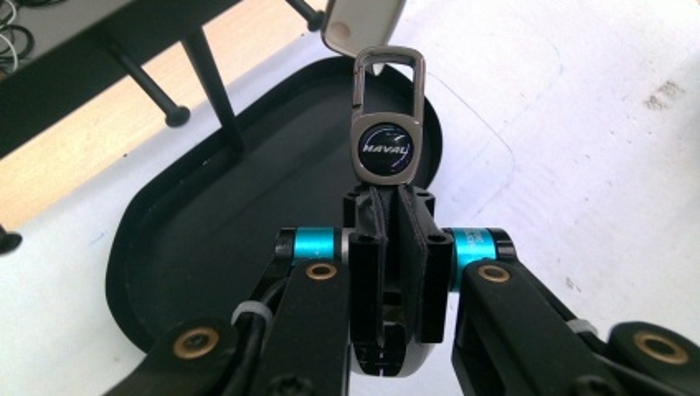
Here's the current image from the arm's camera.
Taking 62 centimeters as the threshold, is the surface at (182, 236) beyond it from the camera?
nope
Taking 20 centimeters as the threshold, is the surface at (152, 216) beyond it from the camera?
yep
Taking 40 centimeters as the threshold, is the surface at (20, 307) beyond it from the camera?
nope
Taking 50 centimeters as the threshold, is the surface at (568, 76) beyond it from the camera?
nope
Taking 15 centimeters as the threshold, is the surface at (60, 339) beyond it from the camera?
yep
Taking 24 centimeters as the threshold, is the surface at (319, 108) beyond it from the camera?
yep
